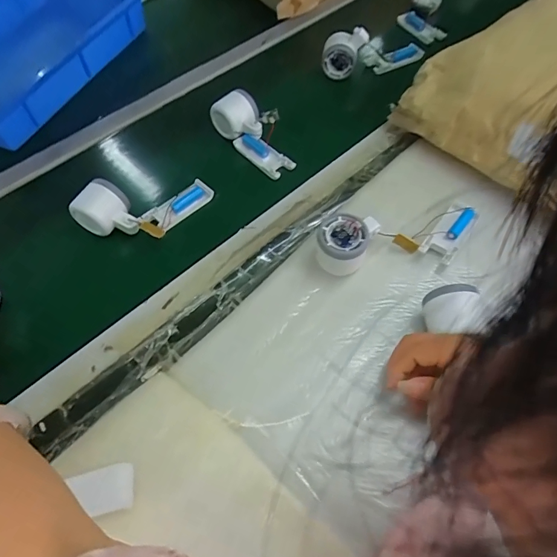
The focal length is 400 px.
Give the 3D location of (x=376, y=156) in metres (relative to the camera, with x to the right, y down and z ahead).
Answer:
(0.145, -0.179, 0.584)

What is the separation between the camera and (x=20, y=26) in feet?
2.716

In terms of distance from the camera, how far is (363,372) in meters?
0.419

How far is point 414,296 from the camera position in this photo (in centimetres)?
46.2

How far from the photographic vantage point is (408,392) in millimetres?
363

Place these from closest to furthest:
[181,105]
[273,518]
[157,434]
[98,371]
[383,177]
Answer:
[273,518]
[157,434]
[98,371]
[383,177]
[181,105]

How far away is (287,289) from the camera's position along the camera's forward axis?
0.480 meters

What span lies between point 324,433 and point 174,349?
0.184m

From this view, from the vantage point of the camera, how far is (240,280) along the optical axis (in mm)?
485

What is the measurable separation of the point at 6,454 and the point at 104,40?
729 mm

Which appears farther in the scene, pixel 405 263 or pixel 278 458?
pixel 405 263

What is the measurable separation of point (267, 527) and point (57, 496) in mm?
170

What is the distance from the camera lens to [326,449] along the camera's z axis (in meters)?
0.377

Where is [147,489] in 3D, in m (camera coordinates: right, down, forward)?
(-0.117, 0.189, 0.354)

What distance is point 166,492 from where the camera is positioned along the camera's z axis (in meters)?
0.354

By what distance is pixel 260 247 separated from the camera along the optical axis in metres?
0.507

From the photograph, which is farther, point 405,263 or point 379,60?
point 379,60

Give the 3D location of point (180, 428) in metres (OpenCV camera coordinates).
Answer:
(-0.096, 0.147, 0.389)

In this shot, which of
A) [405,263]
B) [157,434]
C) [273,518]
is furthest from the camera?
[405,263]

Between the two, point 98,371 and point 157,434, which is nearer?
point 157,434

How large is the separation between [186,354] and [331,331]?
0.535 feet

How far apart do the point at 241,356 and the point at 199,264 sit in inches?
5.18

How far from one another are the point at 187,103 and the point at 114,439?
1.750 ft
